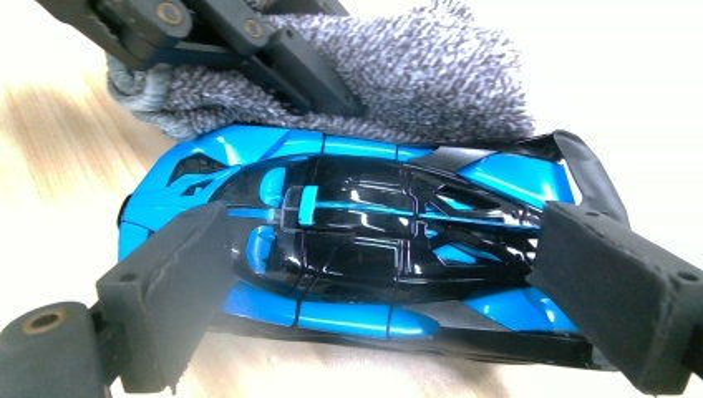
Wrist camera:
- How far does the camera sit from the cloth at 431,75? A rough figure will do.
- 11cm.
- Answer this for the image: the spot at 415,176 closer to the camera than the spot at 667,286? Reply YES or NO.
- NO.
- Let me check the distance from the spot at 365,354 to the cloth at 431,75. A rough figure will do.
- 9cm.
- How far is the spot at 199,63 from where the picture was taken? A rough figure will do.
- 10cm.
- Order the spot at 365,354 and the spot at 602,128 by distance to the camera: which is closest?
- The spot at 365,354.
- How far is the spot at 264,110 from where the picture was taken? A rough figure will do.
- 12cm.
